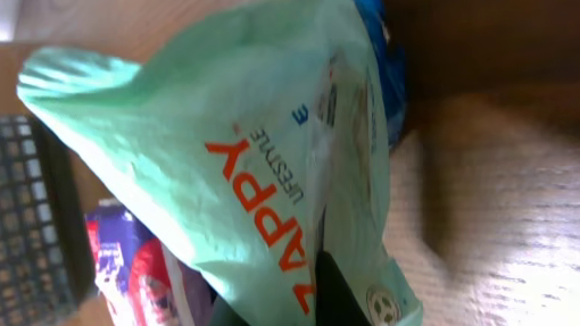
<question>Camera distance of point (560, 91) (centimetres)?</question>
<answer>about 10.3 cm</answer>
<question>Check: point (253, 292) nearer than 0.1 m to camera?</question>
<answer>yes</answer>
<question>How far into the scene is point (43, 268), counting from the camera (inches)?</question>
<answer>about 22.1 in</answer>
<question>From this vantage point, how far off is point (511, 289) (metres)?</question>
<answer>about 0.124 m</answer>
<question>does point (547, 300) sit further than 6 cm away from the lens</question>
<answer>yes</answer>
